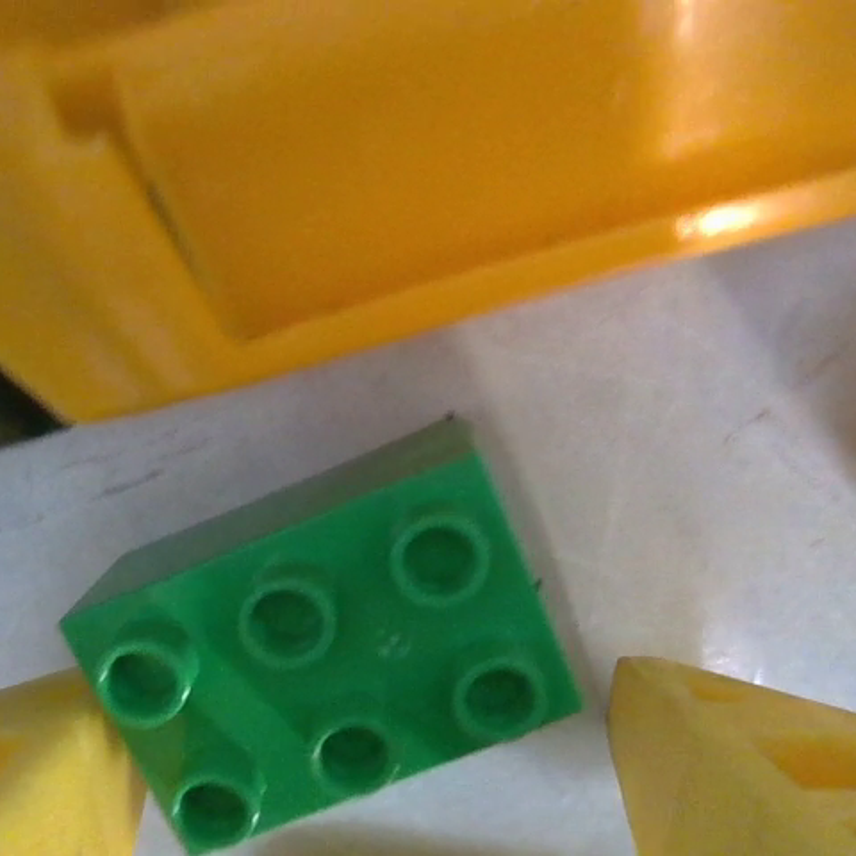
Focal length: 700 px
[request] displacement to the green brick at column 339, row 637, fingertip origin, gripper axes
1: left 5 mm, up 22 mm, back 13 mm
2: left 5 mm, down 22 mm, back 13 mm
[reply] 1
